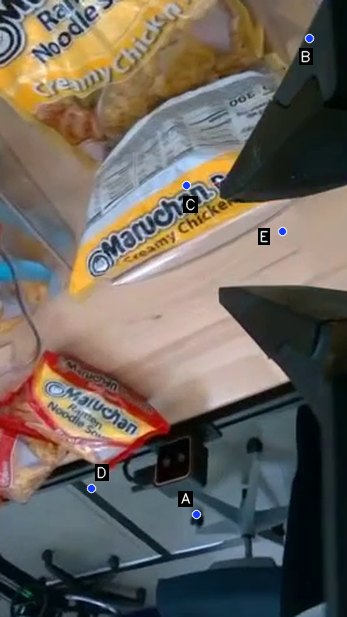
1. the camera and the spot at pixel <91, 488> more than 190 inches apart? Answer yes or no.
No
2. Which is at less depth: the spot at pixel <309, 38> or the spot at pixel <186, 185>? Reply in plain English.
The spot at pixel <309, 38> is the nearer one.
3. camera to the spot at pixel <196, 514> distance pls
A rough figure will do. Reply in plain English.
About 83 inches from the camera.
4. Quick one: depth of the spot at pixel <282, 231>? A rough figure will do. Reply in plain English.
Its depth is about 12 inches.
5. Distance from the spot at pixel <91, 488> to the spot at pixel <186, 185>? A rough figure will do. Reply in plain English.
Estimated: 85 inches.
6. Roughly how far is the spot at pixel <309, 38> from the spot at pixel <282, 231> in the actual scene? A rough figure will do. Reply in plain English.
It's about 10 inches.
